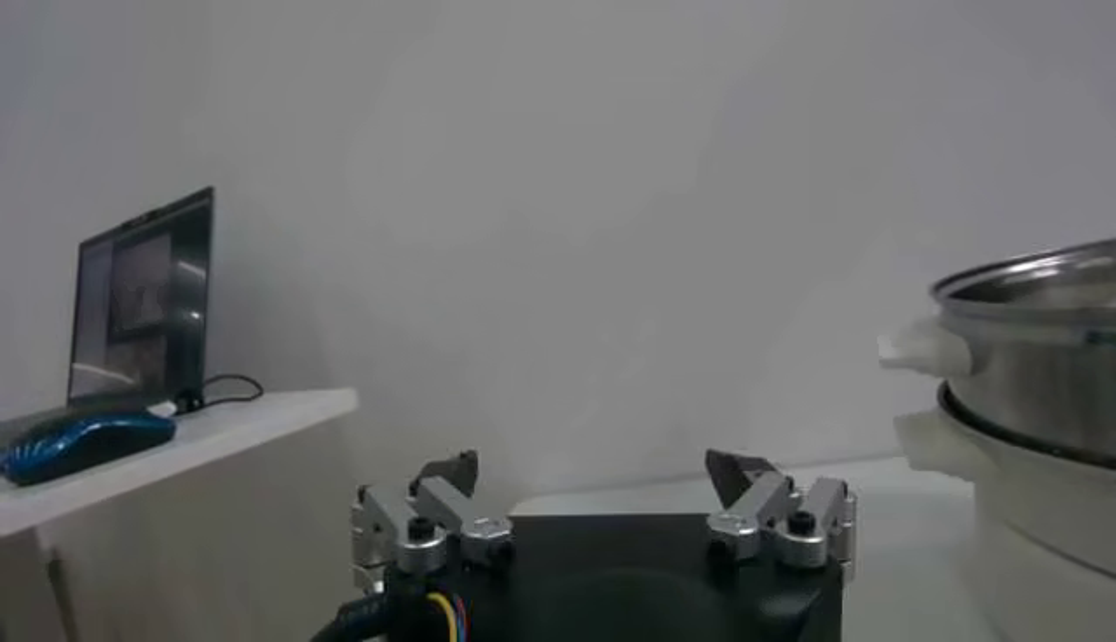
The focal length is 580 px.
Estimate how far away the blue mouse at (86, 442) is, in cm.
39.4
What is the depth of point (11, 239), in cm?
94.0
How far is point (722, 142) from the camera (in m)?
0.642
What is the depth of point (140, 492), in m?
0.938
